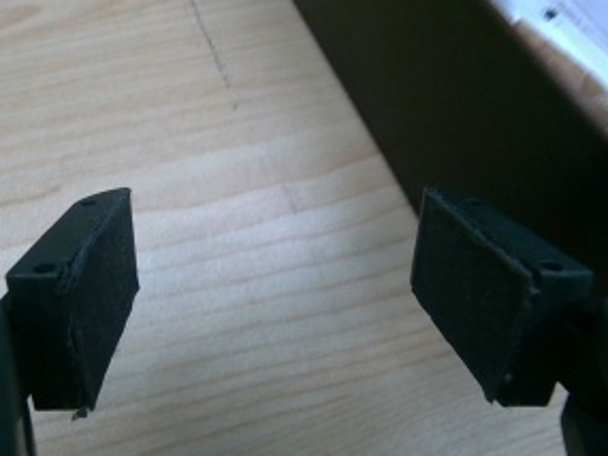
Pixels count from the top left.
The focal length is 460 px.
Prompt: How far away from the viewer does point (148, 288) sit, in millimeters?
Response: 126 mm

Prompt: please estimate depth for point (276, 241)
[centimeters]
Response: 14 cm

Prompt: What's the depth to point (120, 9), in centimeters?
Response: 18 cm

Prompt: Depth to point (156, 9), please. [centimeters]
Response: 19 cm

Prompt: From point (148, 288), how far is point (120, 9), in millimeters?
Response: 126 mm

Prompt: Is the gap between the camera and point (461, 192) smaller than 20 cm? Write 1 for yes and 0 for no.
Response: 1

